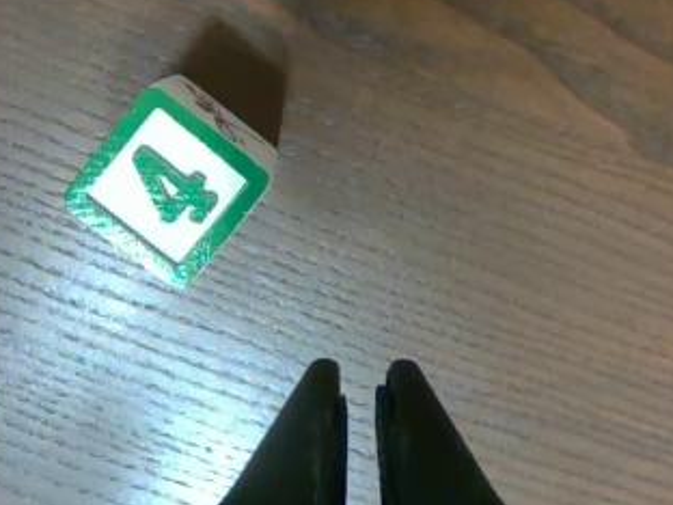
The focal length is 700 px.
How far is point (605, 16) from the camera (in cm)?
16.6
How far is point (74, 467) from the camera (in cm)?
17.4
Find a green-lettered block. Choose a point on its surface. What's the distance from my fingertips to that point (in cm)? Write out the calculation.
Where the fingertips would meet: at (349, 400), depth ~ 9.5 cm
Green-lettered block: at (167, 190), depth ~ 13.5 cm
Forward = object depth - fingertip depth = 13.5 - 9.5 = 4.0 cm
Right of the fingertips ~ -3.5 cm
Down from the fingertips ~ -2.6 cm
Total distance = sqrt(forward**2 + right**2 + down**2) = sqrt(4.0**2 + (-3.5)**2 + (-2.6)**2) = 5.9 cm
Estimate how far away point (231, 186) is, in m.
0.135
